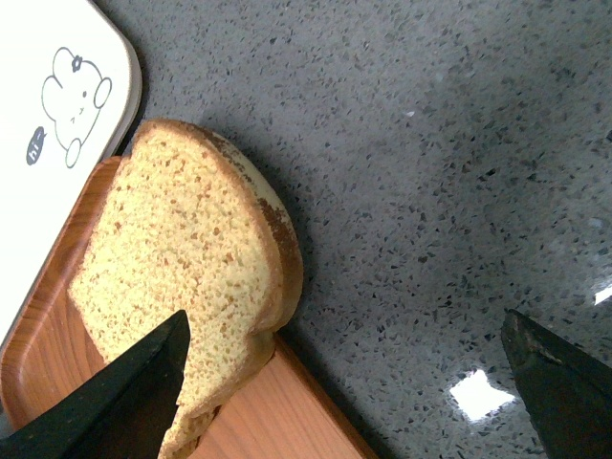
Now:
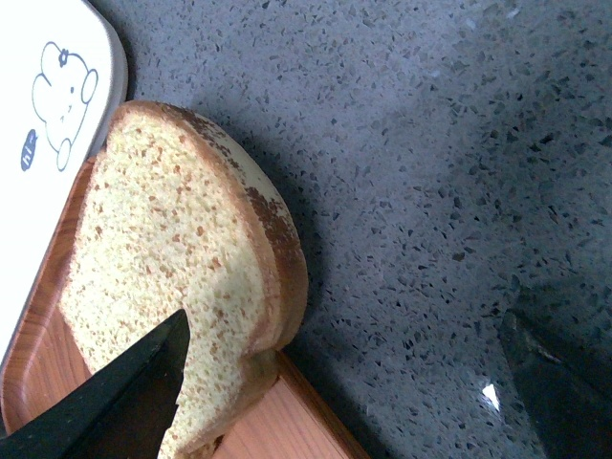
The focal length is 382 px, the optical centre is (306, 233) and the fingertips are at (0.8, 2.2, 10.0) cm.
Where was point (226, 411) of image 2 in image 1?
[231, 379]
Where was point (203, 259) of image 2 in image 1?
[218, 254]
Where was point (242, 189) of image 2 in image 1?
[255, 200]
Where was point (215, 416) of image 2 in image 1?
[221, 384]
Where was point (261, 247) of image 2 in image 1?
[269, 246]
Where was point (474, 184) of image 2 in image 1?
[437, 203]
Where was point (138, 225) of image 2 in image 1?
[158, 223]
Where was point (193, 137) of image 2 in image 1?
[215, 154]
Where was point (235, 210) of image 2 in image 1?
[249, 216]
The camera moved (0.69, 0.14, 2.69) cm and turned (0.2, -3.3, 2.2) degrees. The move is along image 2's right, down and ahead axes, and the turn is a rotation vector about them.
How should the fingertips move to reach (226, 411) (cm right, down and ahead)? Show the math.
Same point in image 1: (231, 379)
Lens distortion: small
With the camera's turn undone = (231, 379) rotated by (-0.2, 3.3, -2.2) degrees = (259, 382)
Parallax in x = 259 - 226 = 33 px
Pixels from centre = 259 - 306 = -47 px
Depth = (focal length × move right - pixels from centre × move ahead) / parallax = (382 × 0.69 - (-47) × 2.69) / 33 = (263.58 - (-126.43)) / 33 = 390.01 / 33 = 11.8 cm
Right of the camera = (x - centre x) × depth / focal length = (226 - 306) × 11.8 / 382 = -2.5 cm
Down from the camera = (y - centre y) × depth / focal length = (411 - 233) × 11.8 / 382 = 5.5 cm
Offset = (right, down, depth) - fingertips = (-2.5, 5.5, 11.8) - (0.8, 2.2, 10.0) = (-3.3, 3.3, 1.8) cm
Would closing now pinch that exact spot? no
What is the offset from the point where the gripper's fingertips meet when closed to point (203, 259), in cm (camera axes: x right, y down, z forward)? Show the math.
Same point in image 1: (218, 254)
Lens distortion: small
With the camera's turn undone = (218, 254) rotated by (-0.2, 3.3, -2.2) degrees = (242, 258)
Parallax in x = 242 - 203 = 39 px
Pixels from centre = 242 - 306 = -64 px
Depth = (focal length × move right - pixels from centre × move ahead) / parallax = (382 × 0.69 - (-64) × 2.69) / 39 = (263.58 - (-172.16)) / 39 = 435.74 / 39 = 11.2 cm
Right of the camera = (x - centre x) × depth / focal length = (203 - 306) × 11.2 / 382 = -3.0 cm
Down from the camera = (y - centre y) × depth / focal length = (259 - 233) × 11.2 / 382 = 0.8 cm
Offset = (right, down, depth) - fingertips = (-3.0, 0.8, 11.2) - (0.8, 2.2, 10.0) = (-3.8, -1.4, 1.2) cm
Would closing now pinch that exact spot? no
